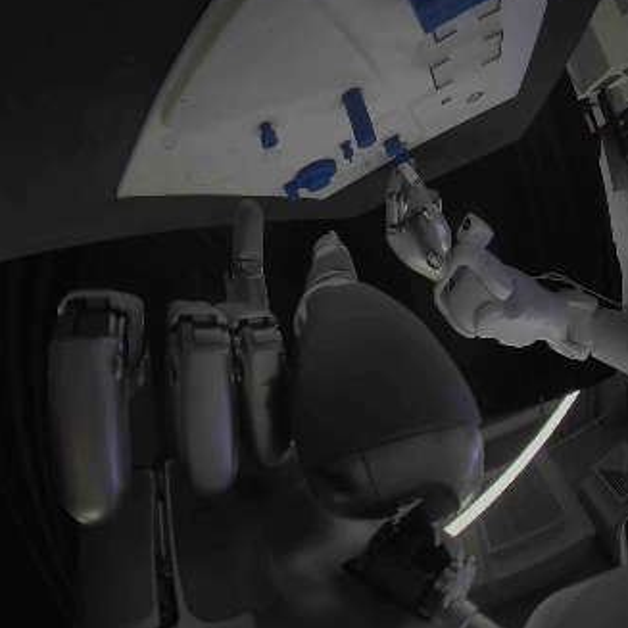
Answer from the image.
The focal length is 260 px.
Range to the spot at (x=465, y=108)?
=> 0.269 metres
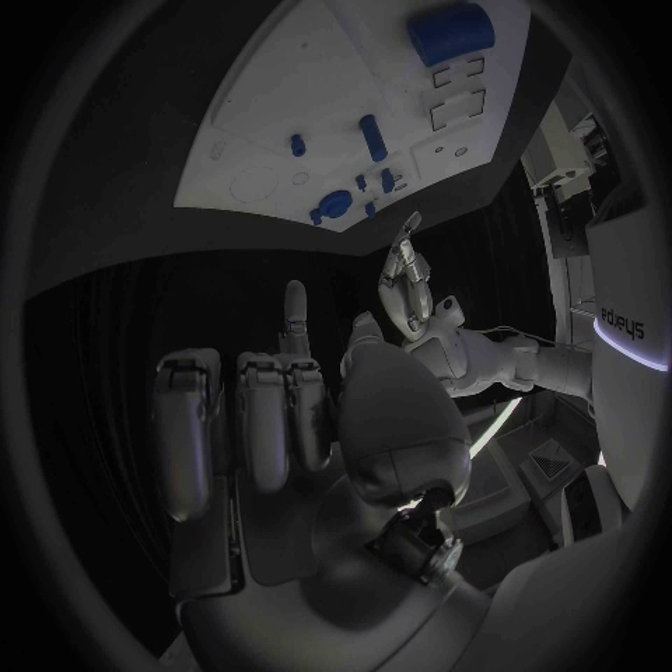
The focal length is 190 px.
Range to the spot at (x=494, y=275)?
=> 0.988 metres
